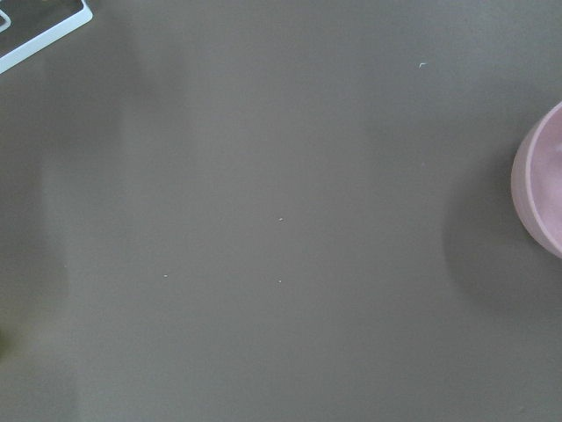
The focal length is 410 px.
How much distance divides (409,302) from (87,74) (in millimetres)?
320

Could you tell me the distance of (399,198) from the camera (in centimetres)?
33.6

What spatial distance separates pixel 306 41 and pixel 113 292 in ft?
0.84

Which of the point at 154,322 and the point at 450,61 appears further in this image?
the point at 450,61

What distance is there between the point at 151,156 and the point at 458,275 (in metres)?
0.27

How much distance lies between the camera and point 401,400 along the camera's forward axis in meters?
0.32

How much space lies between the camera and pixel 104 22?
335mm

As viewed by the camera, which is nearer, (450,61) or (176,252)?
(176,252)

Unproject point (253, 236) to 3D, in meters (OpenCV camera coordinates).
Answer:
(-0.023, 0.019, 0.328)

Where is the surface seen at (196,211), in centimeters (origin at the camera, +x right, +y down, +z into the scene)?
(-6.8, -0.2, 32.8)

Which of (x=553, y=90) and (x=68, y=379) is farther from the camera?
(x=553, y=90)

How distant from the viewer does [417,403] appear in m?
0.33

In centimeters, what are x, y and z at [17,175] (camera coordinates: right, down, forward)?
(-21.0, -3.0, 32.3)

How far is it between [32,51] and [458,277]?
1.285ft

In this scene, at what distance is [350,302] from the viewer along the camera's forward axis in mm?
328

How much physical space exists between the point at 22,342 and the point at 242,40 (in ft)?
0.97

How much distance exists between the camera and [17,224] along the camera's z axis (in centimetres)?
32.1

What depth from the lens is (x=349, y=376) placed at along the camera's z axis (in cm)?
32.4

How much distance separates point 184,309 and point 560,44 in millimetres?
389

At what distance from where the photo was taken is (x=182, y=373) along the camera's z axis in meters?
0.32

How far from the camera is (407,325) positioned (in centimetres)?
32.9
